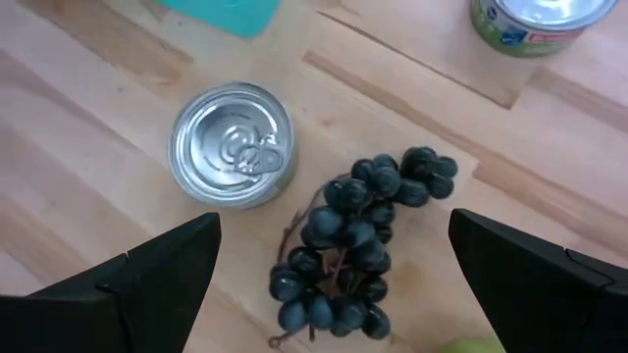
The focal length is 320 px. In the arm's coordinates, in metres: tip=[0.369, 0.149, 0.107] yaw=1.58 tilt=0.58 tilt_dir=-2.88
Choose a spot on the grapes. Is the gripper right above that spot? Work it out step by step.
Grapes: pixel (358, 240)
Spot straight below the gripper: (351, 232)
Error right in the picture ≈ 0.004 m
Error up in the picture ≈ -0.004 m
Picture right, in the arm's axes = (cos(yaw), sin(yaw)) = (cos(1.58), sin(1.58)) = (-0.009, 1.000)
Picture up, in the arm's axes = (-sin(yaw), cos(yaw)) = (-1.000, -0.009)
Move = error right × picture right + error up × picture up = 0.004 × (-0.009, 1.000) + (-0.004) × (-1.000, -0.009) = (0.004, 0.004) m
Target = tip + move = (0.369, 0.149) + (0.004, 0.004) = (0.373, 0.153) m
Length of the move = √(0.004² + 0.004²) = 0.006 m
Lined up (within 0.02 m)? 0.006 < 0.02, so yes
